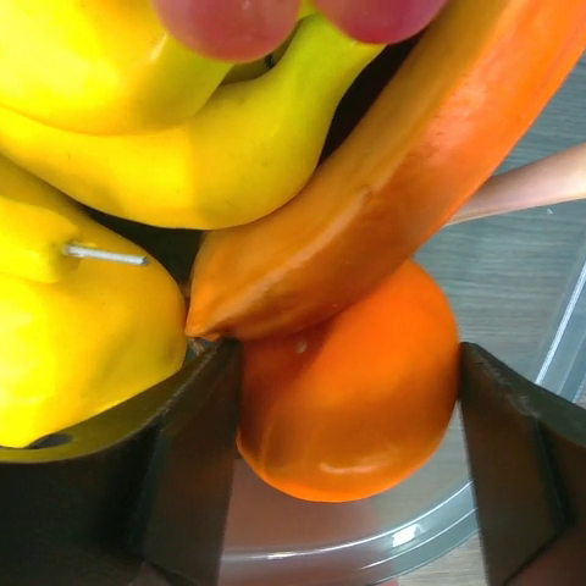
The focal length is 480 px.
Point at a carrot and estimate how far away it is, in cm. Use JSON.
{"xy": [492, 60], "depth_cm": 9.5}
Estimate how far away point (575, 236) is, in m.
0.205
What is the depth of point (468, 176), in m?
0.107
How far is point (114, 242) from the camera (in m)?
0.127
